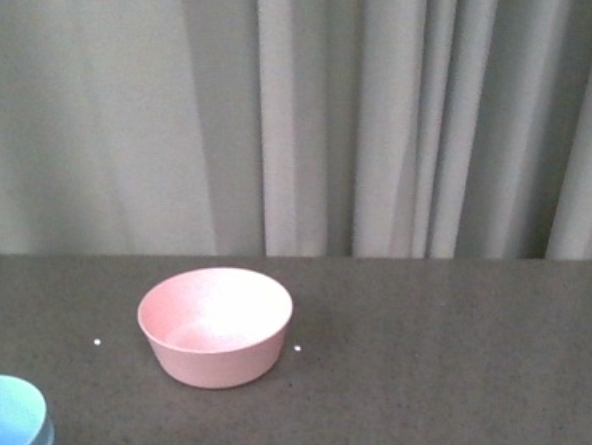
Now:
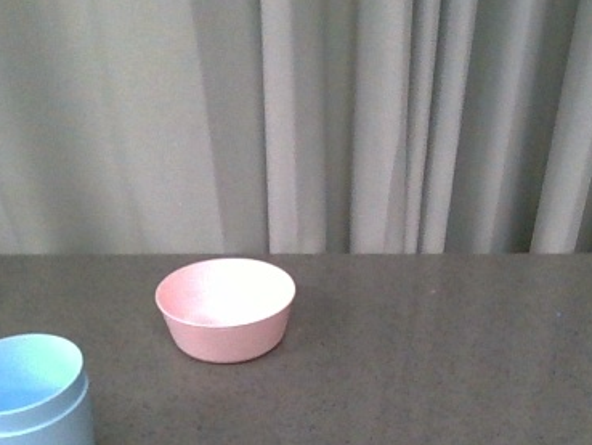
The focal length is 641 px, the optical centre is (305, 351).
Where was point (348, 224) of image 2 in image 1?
[351, 225]
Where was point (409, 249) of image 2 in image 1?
[417, 252]
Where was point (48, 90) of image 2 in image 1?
[23, 77]
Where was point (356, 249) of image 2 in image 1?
[360, 251]
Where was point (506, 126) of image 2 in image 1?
[526, 122]
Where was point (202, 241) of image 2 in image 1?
[192, 240]
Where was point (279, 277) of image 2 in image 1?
[275, 290]
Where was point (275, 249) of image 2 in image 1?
[271, 249]
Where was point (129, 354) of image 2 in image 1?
[109, 375]
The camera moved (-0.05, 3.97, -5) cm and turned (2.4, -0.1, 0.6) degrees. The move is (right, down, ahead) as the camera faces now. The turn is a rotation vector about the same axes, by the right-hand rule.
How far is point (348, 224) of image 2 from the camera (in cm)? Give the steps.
Same point in image 1: (351, 225)
Lens distortion: small
Without the rotation = (351, 225) rotated by (-2.4, 0.1, -0.6) degrees = (351, 252)
Shift in y = 252 - 224 = 28 px
Pixels from centre = 252 - 351 = -99 px
Depth = (focal length * move down - pixels from centre * move ahead) / shift = (641 * 3.97 - (-99) * (-5)) / 28 = (2544.77 - 495) / 28 = 2049.77 / 28 = 73.2 cm
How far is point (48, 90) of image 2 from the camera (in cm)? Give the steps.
Same point in image 1: (23, 77)
Lens distortion: small
Without the rotation = (23, 77) rotated by (-2.4, 0.1, -0.6) degrees = (26, 111)
Shift in x = 26 - 48 = -22 px
Pixels from centre = 26 - 305 = -279 px
Depth = (focal length * move right - pixels from centre * move ahead) / shift = (641 * (-0.05) - (-279) * (-5)) / (-22) = (-32.05 - 1395) / (-22) = -1427.05 / (-22) = 64.9 cm
